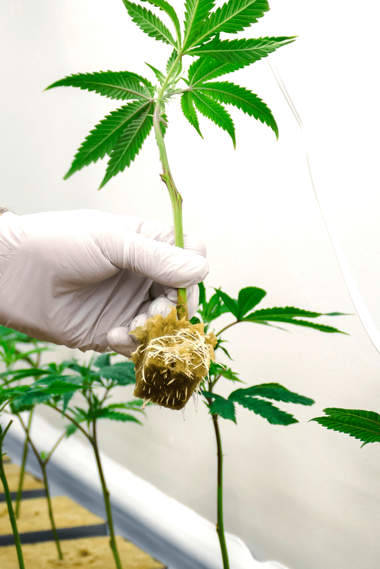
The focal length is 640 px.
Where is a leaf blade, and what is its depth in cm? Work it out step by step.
Pixel: (241, 49)
Endpoints: (187, 53), (293, 40)
Size in pixels = sqrt((293 - 187)^2 + (53 - 40)^2) = 107 px
Actual size: about 5.1 cm
Depth = focal length * actual size / size in pixels = 640 * 5.1 / 107 = 30.5 cm
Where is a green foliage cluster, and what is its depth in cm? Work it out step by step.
Pixel: (220, 371)
Endpoints: (246, 287), (256, 414)
Size in pixels = sqrt((256 - 246)^2 + (414 - 287)^2) = 127 px
Actual size: about 9.1 cm
Depth = focal length * actual size / size in pixels = 640 * 9.1 / 127 = 45.9 cm
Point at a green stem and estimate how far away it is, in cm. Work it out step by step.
Pixel: (171, 187)
Endpoints: (176, 58), (185, 317)
Size in pixels = sqrt((185 - 176)^2 + (317 - 58)^2) = 259 px
Actual size: about 12.6 cm
Depth = focal length * actual size / size in pixels = 640 * 12.6 / 259 = 31.1 cm
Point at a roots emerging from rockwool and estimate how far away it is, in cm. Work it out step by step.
Pixel: (171, 360)
Endpoints: (160, 404), (181, 319)
Size in pixels = sqrt((181 - 160)^2 + (404 - 319)^2) = 88 px
Actual size: about 4.3 cm
Depth = focal length * actual size / size in pixels = 640 * 4.3 / 88 = 31.3 cm
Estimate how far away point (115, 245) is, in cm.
36.5
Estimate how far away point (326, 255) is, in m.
0.55
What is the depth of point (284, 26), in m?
0.56
